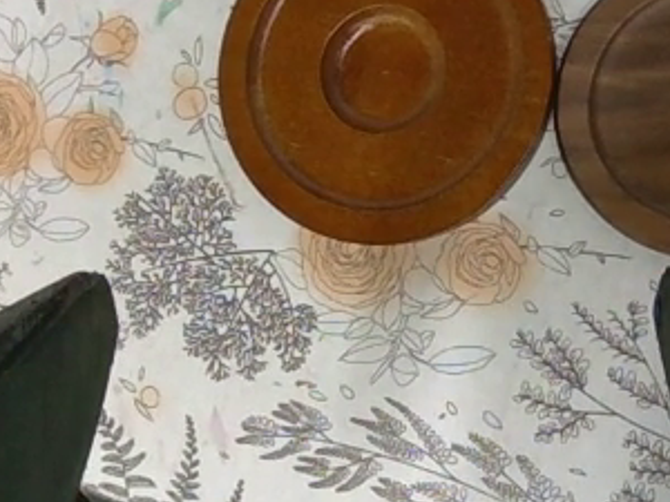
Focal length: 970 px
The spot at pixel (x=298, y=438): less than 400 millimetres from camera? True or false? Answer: True
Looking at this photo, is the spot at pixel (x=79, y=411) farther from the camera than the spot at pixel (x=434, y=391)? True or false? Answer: False
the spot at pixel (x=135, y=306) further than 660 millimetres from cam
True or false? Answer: False
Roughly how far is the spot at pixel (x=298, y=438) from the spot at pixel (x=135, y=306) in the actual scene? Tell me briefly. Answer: 74 millimetres or so.
